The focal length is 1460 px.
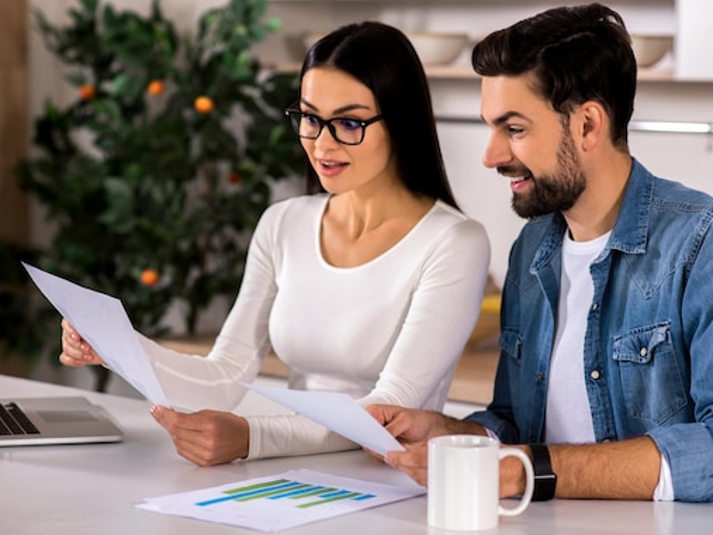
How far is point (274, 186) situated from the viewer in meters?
4.46

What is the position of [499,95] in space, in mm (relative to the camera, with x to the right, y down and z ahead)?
(206, -247, 2100)

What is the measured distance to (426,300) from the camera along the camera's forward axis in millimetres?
2347

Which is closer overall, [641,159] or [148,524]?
[148,524]

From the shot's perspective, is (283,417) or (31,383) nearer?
(283,417)

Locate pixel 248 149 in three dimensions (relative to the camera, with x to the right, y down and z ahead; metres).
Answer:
(-0.31, -0.34, 4.21)

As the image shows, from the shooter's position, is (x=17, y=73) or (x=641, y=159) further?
(x=17, y=73)

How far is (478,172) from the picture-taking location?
4.11 meters

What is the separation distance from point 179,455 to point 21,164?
2.60 metres

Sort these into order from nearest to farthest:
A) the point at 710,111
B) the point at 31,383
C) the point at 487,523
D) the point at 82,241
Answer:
1. the point at 487,523
2. the point at 31,383
3. the point at 710,111
4. the point at 82,241

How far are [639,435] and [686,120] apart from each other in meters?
1.81

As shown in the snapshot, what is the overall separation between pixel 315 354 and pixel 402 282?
8.0 inches

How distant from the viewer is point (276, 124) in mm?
4226

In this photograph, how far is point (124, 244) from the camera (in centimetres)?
438

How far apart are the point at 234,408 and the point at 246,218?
172cm

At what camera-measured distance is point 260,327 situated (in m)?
2.58

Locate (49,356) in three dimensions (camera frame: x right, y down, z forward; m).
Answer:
(-0.98, 0.29, 4.70)

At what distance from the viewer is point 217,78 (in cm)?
420

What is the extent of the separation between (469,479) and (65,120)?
3.04 m

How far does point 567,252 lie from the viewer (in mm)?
2196

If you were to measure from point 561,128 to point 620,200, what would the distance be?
0.14 meters

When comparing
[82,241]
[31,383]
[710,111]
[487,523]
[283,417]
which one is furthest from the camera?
[82,241]

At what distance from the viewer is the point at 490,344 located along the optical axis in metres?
3.92
